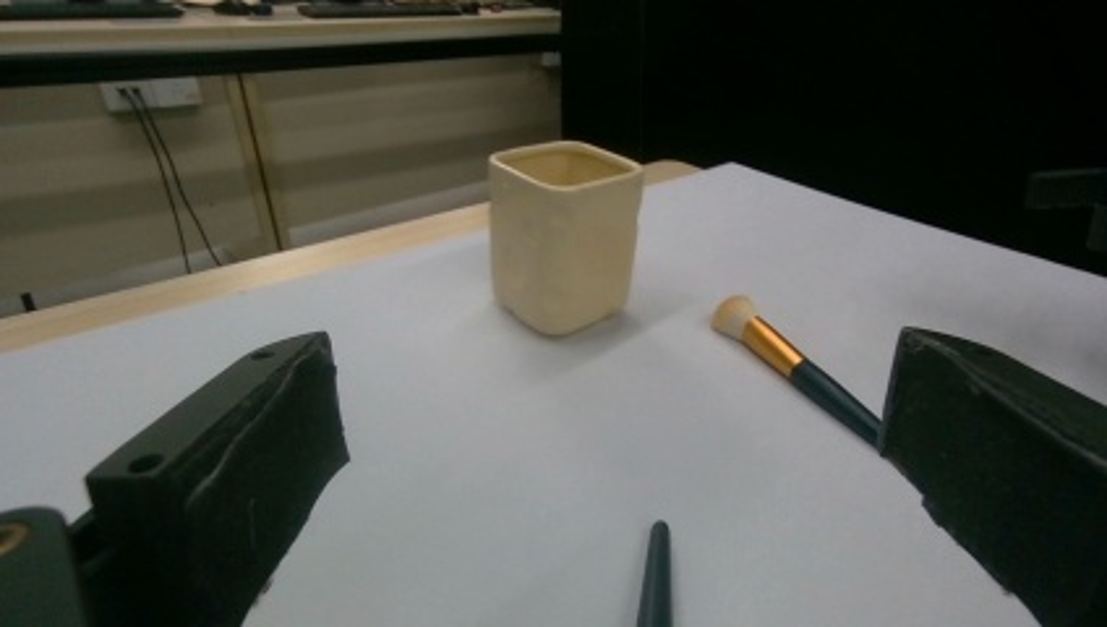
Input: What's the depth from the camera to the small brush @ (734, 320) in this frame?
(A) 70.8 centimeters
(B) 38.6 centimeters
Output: (B)
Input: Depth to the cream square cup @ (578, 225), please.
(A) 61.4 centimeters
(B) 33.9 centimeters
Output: (B)
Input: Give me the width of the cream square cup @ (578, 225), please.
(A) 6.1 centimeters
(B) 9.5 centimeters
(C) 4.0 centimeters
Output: (B)
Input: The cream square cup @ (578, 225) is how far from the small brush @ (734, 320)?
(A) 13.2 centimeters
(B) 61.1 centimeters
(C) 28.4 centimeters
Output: (A)
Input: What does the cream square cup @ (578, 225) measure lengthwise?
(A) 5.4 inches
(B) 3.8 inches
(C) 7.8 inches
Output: (A)
